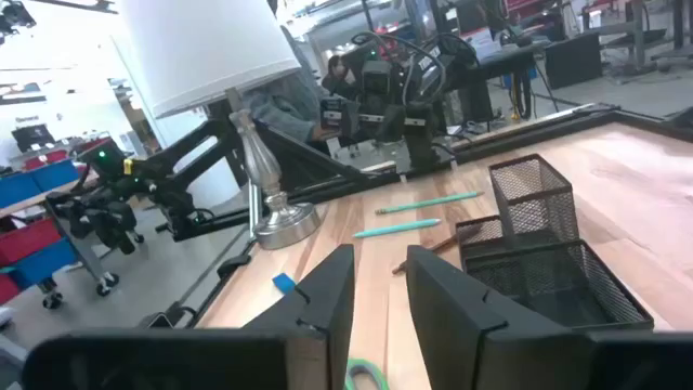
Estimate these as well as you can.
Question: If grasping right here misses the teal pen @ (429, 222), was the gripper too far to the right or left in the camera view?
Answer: left

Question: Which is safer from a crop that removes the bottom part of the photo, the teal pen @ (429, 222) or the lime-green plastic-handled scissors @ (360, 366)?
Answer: the teal pen

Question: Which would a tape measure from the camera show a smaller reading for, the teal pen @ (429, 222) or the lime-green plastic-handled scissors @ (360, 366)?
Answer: the lime-green plastic-handled scissors

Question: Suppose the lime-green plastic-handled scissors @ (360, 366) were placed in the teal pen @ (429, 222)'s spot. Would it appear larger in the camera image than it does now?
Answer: no

